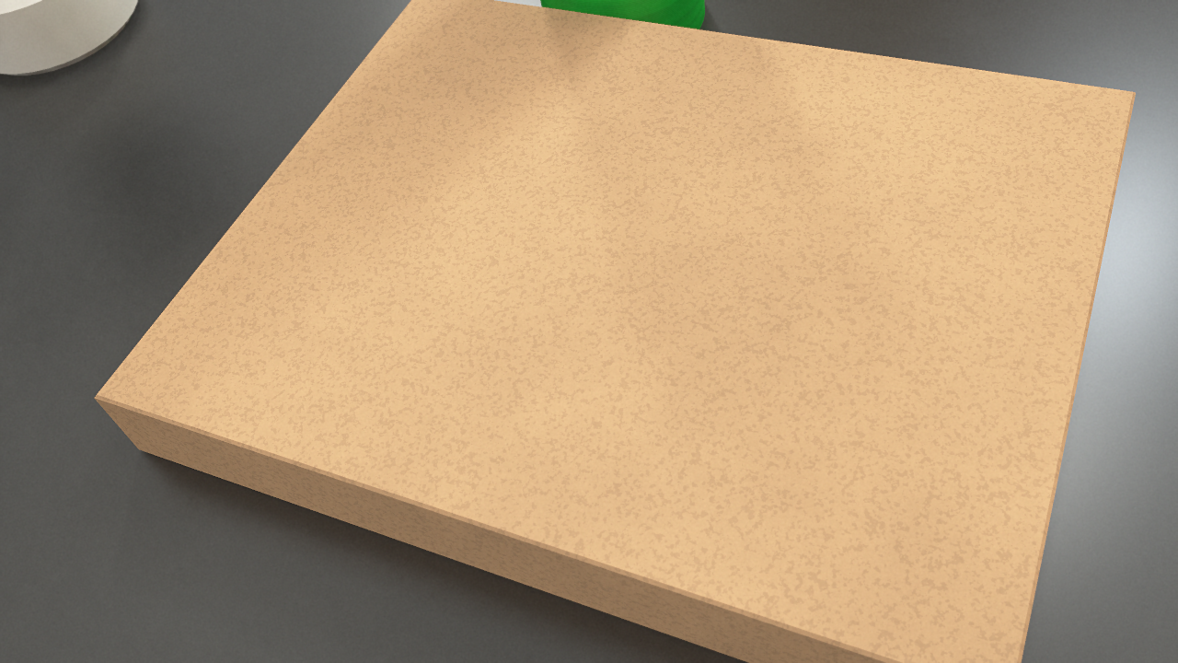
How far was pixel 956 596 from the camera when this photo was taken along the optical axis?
22.8cm

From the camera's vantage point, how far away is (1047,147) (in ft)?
0.992

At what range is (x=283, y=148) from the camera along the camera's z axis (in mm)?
392

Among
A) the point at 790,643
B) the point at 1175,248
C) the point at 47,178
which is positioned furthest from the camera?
the point at 47,178

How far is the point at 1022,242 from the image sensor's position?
0.283m

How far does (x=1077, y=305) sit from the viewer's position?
26.9cm

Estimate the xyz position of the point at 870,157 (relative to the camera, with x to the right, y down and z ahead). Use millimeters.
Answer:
(79, -49, 309)

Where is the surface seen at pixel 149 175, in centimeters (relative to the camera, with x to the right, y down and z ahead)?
(-15.8, -5.6, 39.4)

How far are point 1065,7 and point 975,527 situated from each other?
226 millimetres

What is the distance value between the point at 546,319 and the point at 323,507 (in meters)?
0.077

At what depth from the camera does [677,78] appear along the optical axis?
342 millimetres

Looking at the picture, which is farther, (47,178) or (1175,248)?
(47,178)

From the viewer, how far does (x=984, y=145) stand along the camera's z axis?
0.306m

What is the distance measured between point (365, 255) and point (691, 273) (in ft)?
0.308

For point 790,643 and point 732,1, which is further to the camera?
point 732,1

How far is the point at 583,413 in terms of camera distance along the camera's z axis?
26.9cm

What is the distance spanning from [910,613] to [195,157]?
0.295 m

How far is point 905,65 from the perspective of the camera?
1.086 ft

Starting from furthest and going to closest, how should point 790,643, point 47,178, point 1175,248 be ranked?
point 47,178, point 1175,248, point 790,643

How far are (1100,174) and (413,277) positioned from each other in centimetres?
18.8

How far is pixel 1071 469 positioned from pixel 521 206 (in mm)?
163

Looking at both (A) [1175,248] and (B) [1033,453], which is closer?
(B) [1033,453]

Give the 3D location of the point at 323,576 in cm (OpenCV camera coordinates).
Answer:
(-6.9, 6.3, 28.3)
